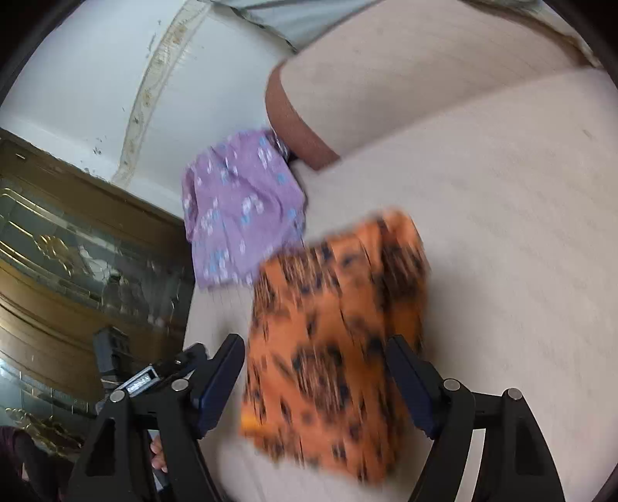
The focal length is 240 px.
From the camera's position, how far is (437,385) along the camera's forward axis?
7.1 centimetres

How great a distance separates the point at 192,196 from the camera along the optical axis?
724mm

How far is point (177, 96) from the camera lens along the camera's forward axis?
0.530 m

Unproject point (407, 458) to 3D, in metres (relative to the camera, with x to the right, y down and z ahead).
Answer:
(0.091, 0.180, 0.168)

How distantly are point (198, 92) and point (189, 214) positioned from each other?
1.428 ft

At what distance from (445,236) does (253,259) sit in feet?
1.136

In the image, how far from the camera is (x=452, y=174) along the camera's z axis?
25.4 centimetres

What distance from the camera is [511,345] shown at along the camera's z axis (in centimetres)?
14.9

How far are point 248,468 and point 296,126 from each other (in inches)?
25.73

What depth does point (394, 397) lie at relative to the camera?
182mm

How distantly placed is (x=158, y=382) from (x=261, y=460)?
8.09 inches

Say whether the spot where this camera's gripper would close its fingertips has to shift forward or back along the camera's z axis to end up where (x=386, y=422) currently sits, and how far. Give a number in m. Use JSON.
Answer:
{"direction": "forward", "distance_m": 0.044}

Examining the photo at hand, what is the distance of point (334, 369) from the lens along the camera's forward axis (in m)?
0.217

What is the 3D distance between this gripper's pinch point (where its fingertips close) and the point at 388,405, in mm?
112

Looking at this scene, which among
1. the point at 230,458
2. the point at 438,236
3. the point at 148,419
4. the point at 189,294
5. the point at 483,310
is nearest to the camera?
the point at 148,419

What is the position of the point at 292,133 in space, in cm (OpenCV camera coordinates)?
(-4.4, -29.8, 44.0)

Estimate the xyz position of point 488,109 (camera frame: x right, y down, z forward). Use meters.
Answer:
(0.279, -0.264, 0.235)

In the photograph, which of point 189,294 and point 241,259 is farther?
point 189,294

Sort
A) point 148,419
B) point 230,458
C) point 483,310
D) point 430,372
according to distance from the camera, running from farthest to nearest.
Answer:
point 230,458 → point 483,310 → point 430,372 → point 148,419

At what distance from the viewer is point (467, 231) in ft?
0.721

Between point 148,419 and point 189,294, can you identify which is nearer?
point 148,419

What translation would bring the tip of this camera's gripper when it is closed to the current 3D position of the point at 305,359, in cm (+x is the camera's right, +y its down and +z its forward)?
(-1.0, 5.4, 11.4)

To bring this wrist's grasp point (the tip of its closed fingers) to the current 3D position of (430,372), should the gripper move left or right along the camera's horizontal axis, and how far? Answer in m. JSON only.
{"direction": "right", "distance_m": 0.044}

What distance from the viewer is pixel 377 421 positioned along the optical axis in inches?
6.89

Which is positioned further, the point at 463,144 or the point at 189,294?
the point at 189,294

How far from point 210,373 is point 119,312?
1.076 metres

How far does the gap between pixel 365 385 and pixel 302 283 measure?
0.135 meters
